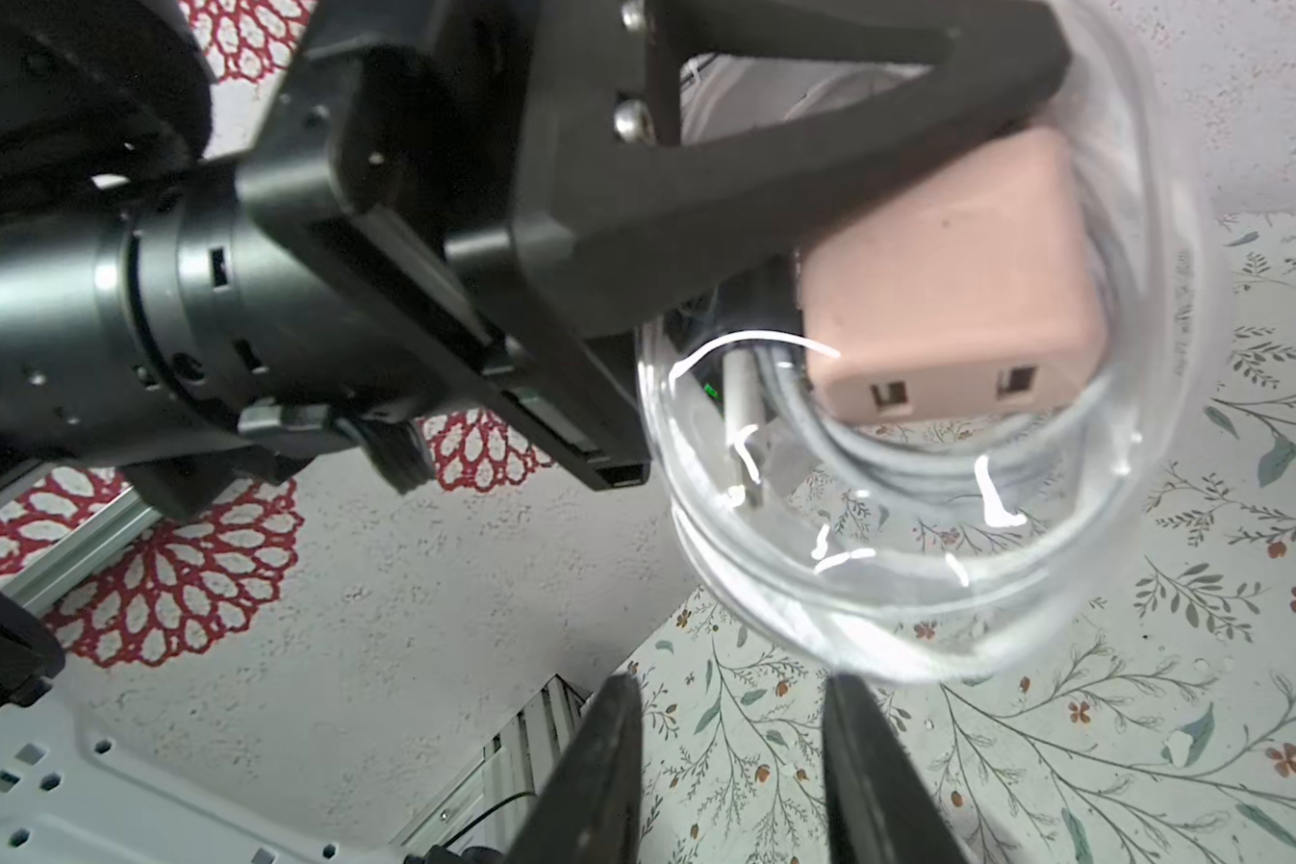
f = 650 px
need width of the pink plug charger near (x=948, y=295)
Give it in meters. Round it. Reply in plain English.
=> The real width of the pink plug charger near (x=948, y=295) is roughly 0.04 m.
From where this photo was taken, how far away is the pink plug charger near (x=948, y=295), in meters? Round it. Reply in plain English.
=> From the viewpoint of this photo, the pink plug charger near (x=948, y=295) is 0.09 m away.
